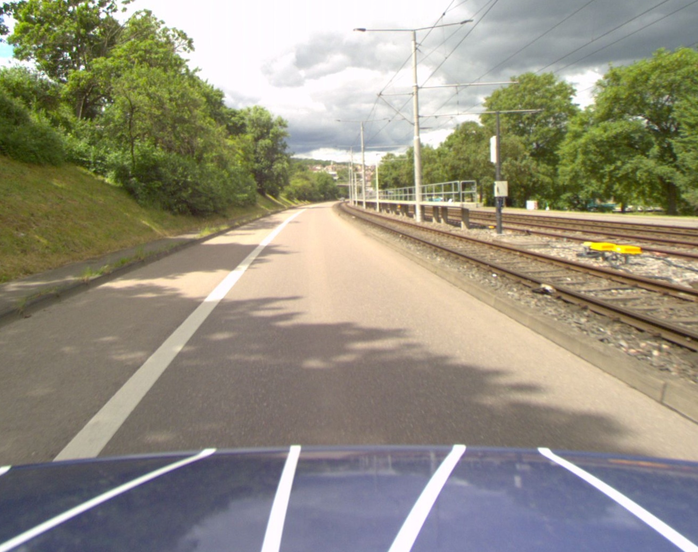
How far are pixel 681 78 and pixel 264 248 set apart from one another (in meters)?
34.6

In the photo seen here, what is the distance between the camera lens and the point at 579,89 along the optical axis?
58.3m

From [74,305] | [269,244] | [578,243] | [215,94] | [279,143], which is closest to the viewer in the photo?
[74,305]

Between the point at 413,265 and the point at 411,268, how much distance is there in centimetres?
15

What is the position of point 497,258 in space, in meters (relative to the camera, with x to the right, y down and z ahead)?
(3.65, -0.51, 12.94)

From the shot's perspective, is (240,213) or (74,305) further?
(240,213)

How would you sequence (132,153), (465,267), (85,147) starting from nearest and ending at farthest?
(465,267) → (132,153) → (85,147)

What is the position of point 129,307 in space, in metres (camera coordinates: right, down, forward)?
(-3.54, 0.49, 7.51)

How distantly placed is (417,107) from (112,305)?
22298 millimetres

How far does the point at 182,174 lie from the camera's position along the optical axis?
77.2 ft

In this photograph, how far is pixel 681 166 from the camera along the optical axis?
129 feet

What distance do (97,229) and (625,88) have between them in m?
39.2

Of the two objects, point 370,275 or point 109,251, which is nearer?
point 370,275

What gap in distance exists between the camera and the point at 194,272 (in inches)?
432

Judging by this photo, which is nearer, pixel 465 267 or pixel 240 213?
pixel 465 267

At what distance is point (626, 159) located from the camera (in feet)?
124

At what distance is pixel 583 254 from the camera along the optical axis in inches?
494

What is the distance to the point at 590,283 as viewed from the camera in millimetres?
9290

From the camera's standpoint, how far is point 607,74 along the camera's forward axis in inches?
1551

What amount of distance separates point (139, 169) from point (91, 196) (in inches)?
125

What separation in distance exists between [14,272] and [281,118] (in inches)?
2650

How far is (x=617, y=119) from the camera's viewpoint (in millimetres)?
45153

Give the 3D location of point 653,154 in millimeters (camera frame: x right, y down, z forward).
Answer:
(21698, -8974, 36873)
